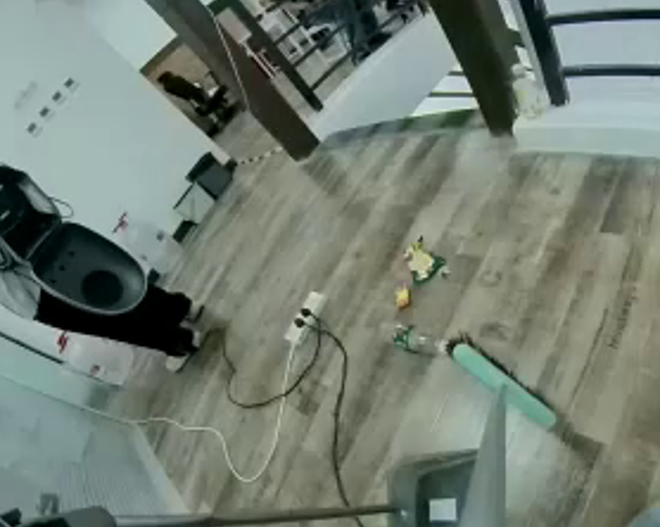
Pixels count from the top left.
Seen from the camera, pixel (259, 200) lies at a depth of 266cm.
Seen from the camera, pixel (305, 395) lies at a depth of 123cm.
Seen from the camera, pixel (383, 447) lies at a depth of 89cm.
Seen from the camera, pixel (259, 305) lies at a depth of 180cm.
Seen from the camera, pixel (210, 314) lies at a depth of 216cm.
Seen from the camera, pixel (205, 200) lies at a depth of 344cm.
